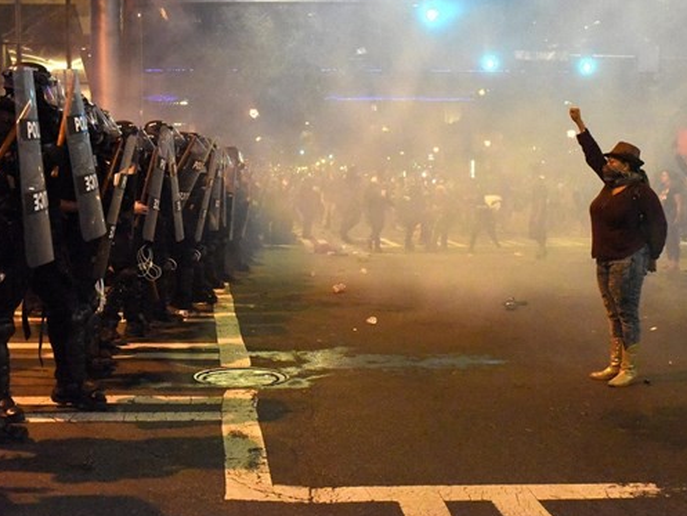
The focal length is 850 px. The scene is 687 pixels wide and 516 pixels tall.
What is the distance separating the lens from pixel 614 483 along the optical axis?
138 inches

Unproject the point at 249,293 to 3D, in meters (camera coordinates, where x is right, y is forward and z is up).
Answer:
(-1.06, 9.62, -0.41)

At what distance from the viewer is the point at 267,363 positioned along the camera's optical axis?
5.85 m

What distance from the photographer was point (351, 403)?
15.5ft

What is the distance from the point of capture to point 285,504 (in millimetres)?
3233

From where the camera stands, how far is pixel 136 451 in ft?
12.5

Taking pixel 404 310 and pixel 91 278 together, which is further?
pixel 404 310

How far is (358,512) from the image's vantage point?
3160mm

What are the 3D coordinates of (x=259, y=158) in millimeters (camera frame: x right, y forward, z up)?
(-2181, 21973, 2576)

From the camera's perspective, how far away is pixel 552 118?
21.8 m

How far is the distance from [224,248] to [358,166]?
1048 cm

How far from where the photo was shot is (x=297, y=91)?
2432 centimetres

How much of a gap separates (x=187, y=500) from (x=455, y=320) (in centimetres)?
472

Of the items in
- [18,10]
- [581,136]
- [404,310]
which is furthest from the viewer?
[18,10]

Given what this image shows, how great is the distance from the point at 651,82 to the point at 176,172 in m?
9.07

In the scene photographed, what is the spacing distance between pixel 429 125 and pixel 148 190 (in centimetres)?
2015

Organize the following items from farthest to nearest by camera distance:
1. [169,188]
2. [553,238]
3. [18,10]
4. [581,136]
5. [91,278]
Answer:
[553,238] > [18,10] > [169,188] > [581,136] > [91,278]

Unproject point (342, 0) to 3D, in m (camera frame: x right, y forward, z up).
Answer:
(-0.02, 12.59, 3.82)

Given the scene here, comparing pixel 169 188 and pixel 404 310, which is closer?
pixel 169 188

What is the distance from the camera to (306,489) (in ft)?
11.1

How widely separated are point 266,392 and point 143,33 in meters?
15.1

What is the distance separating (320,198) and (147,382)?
48.9ft

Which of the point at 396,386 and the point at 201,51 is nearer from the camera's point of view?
the point at 396,386
